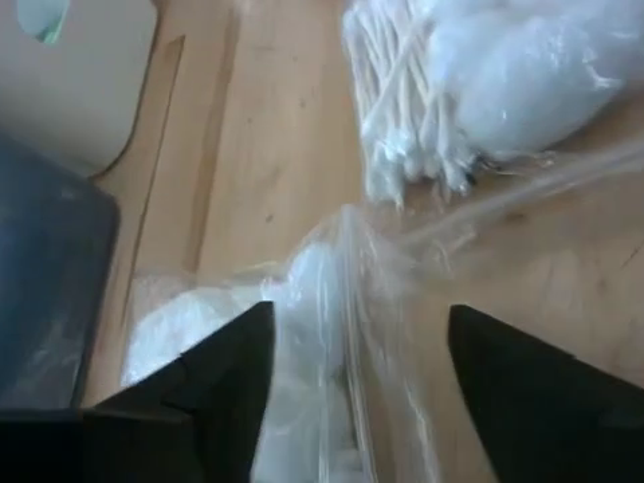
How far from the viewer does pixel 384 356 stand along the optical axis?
120 millimetres

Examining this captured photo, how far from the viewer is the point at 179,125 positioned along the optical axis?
0.218 m

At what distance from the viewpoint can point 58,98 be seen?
0.204 m

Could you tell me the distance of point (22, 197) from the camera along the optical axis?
0.578ft

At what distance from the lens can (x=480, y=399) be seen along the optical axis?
0.291ft

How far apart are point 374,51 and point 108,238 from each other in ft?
0.499

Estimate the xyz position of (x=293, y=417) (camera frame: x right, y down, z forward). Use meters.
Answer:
(-0.008, 0.048, 0.118)

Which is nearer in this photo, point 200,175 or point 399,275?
point 399,275

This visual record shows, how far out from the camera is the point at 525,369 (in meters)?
0.073

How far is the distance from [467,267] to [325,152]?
6.9 centimetres

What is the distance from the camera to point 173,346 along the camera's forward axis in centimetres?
14.3

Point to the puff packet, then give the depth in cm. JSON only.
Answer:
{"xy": [326, 315], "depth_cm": 12.3}

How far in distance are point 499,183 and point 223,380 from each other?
9.0 cm

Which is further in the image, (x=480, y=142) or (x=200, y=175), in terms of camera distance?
(x=200, y=175)

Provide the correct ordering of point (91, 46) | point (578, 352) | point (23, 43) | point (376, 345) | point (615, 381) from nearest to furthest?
point (615, 381)
point (578, 352)
point (376, 345)
point (23, 43)
point (91, 46)

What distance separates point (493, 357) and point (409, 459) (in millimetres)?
42

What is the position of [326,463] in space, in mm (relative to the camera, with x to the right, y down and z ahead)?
(1, 59, 114)

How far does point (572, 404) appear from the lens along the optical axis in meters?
0.061
